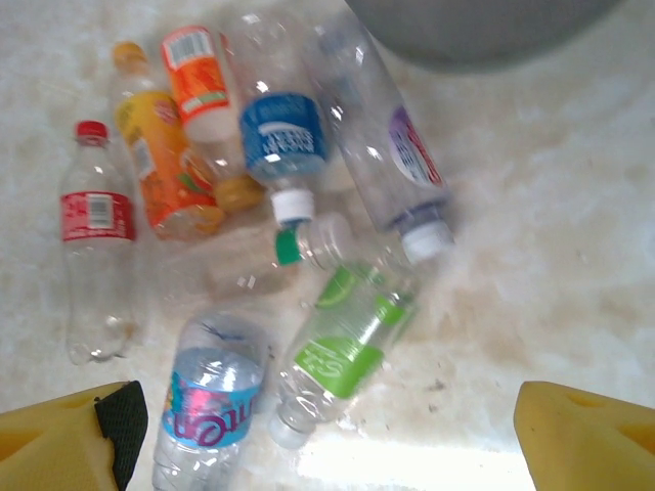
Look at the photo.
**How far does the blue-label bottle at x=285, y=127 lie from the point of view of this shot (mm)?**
281 mm

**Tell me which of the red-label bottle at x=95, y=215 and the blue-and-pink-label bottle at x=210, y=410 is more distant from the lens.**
the red-label bottle

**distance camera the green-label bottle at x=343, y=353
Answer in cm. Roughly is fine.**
25 cm

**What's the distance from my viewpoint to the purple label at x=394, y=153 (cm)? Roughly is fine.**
26 cm

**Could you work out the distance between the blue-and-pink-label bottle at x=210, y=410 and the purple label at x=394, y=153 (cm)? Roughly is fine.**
22 cm

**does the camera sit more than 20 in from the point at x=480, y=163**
no

